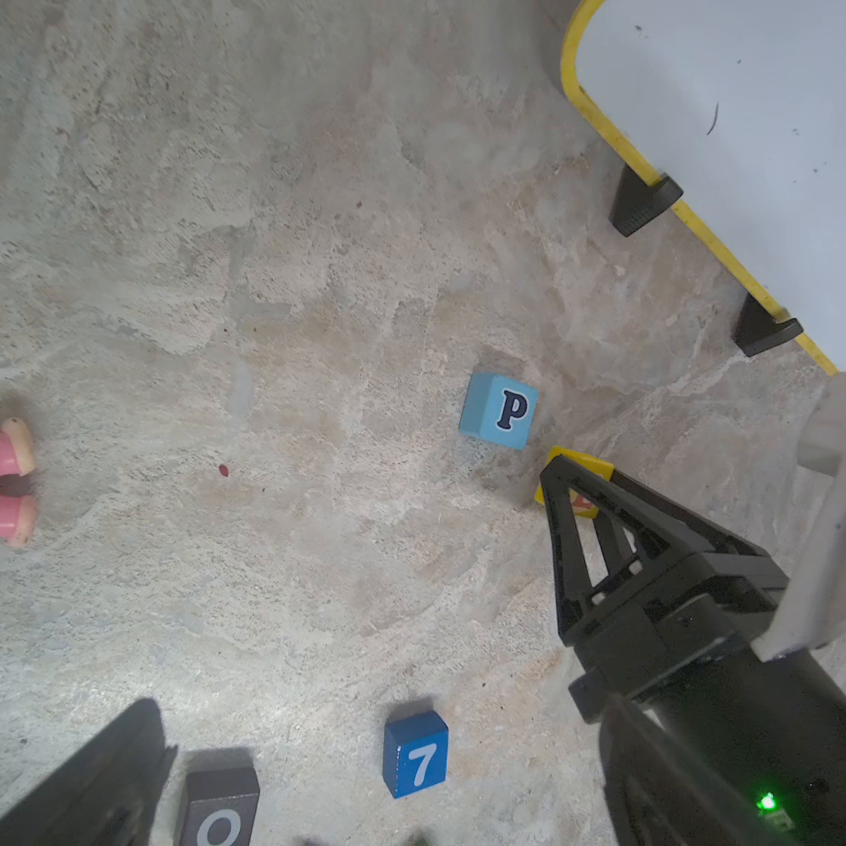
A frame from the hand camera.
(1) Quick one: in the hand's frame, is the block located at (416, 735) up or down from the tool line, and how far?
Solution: Down: 135mm.
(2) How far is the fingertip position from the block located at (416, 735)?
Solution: 160mm.
